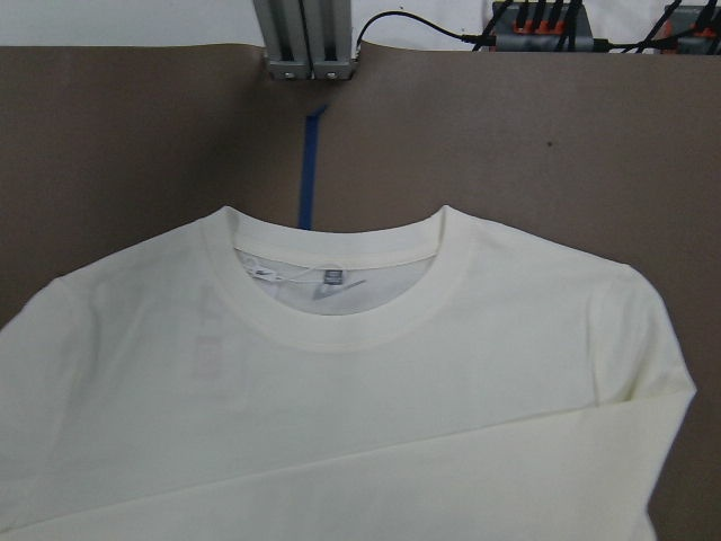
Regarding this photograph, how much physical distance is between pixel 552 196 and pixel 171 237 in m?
0.287

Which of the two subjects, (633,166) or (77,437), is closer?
(77,437)

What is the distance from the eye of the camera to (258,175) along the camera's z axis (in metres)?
0.399

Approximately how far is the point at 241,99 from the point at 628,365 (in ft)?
1.143

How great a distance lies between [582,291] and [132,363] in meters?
0.327

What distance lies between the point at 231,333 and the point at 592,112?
1.058 feet

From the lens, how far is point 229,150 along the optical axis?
40.3cm

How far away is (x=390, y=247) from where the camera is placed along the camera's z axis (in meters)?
0.386

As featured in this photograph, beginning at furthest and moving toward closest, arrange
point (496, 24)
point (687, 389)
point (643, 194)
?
point (496, 24), point (643, 194), point (687, 389)

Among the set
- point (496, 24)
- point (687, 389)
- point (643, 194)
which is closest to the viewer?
point (687, 389)

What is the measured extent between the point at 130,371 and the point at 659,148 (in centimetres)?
42.8

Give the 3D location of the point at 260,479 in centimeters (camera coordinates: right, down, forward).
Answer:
(-6.9, 14.4, 35.5)

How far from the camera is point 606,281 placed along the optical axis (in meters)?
0.376

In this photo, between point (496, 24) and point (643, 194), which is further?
point (496, 24)

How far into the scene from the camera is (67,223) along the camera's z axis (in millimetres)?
393

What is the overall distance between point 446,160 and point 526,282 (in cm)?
11.0

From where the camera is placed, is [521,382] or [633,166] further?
[633,166]

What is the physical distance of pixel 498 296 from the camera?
378 millimetres

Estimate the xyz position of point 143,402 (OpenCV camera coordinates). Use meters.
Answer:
(-0.153, 0.094, 0.366)

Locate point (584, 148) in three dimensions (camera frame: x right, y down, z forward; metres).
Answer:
(0.171, -0.093, 0.401)

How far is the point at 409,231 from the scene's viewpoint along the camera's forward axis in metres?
0.388

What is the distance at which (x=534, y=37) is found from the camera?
496 mm

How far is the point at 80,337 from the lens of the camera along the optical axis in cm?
37.4
